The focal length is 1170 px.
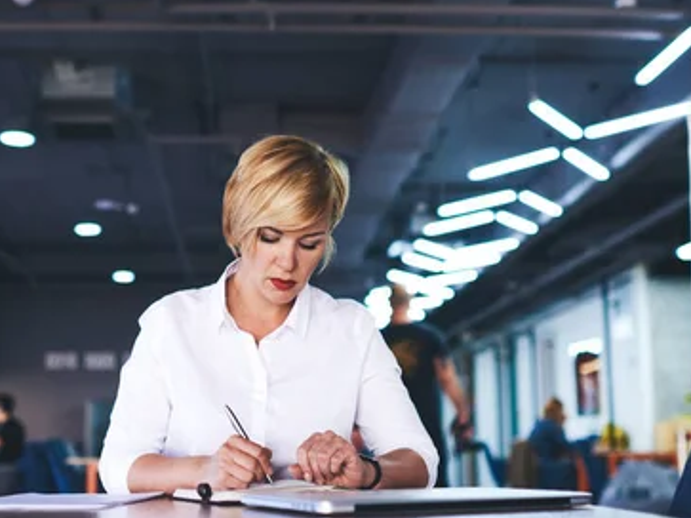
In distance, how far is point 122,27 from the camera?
7646 mm

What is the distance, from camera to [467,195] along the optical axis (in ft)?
44.0

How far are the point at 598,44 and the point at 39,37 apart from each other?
4.23 metres

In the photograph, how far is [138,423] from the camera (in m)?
2.12

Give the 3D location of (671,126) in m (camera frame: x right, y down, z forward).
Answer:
(2.63, -1.07, 9.60)

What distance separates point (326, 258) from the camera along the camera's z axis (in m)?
2.30

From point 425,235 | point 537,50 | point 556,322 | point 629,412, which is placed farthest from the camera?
point 556,322

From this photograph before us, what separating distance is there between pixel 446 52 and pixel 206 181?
5.42 m

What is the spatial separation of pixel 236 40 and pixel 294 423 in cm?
690

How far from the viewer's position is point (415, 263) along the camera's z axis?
1512 centimetres

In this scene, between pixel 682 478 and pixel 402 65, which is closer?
pixel 682 478

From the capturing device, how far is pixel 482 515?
4.60 ft

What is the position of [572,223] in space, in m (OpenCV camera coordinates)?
(2.73, -0.43, 14.32)

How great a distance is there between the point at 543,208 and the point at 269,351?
8.55m

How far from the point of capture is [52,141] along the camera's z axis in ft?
33.1

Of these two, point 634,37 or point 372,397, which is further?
point 634,37

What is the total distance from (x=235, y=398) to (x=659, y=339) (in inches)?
528

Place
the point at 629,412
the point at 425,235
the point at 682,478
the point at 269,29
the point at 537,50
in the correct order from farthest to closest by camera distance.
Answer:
the point at 629,412 → the point at 425,235 → the point at 537,50 → the point at 269,29 → the point at 682,478

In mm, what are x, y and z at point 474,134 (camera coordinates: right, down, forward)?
(1239, -1196, 11300)

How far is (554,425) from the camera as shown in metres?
12.6

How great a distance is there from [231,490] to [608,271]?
14.2 meters

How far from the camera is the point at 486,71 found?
31.2 feet

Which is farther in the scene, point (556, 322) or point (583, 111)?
point (556, 322)
